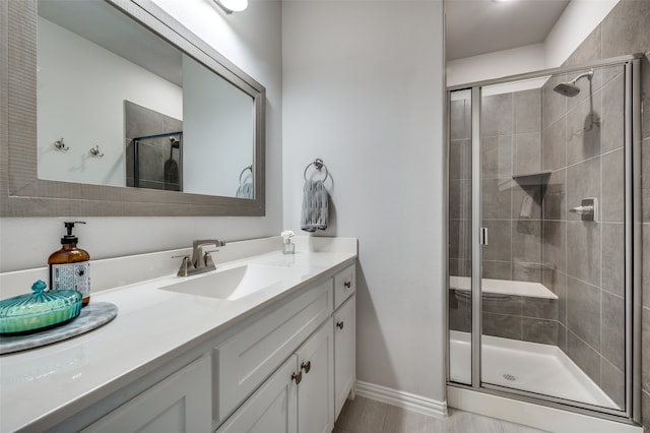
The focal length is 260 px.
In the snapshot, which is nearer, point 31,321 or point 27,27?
point 31,321

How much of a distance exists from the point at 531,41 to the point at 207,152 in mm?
2812

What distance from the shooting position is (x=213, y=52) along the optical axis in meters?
1.22

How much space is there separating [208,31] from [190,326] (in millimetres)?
1291

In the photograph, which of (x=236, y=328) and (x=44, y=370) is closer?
(x=44, y=370)

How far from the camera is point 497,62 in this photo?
2.40 m

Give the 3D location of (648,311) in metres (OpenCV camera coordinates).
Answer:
(1.45, 0.43, 1.17)

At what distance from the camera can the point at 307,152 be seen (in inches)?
67.0

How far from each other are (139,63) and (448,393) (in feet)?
7.04

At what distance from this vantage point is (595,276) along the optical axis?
1.45 m

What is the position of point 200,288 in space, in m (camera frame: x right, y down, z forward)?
(-0.47, 0.27, 0.98)

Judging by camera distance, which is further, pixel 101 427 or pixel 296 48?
pixel 296 48

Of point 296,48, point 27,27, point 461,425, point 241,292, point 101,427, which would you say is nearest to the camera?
point 101,427

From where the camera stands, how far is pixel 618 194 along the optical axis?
1.30m

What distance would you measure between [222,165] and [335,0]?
4.16 ft

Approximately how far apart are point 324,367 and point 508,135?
1.75 metres

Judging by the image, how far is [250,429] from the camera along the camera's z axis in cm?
66

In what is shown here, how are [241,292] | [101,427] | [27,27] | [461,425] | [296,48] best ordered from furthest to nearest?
[296,48] → [461,425] → [241,292] → [27,27] → [101,427]

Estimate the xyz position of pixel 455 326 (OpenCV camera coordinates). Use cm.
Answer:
(78, 66, 155)

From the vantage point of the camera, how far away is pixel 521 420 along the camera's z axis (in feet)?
4.47

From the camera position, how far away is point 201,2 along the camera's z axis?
1159 millimetres

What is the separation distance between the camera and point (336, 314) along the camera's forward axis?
1.23 m

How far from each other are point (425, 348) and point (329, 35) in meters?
1.95
